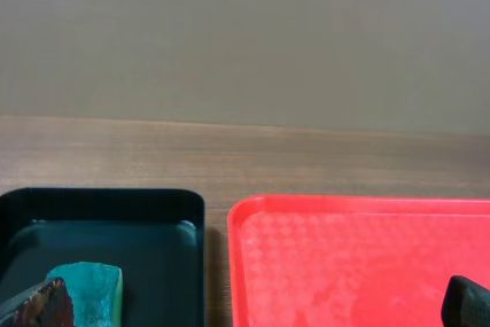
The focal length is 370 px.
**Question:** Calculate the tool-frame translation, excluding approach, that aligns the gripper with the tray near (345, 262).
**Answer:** Right: 83 mm, then down: 167 mm

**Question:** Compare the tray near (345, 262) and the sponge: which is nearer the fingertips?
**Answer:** The sponge

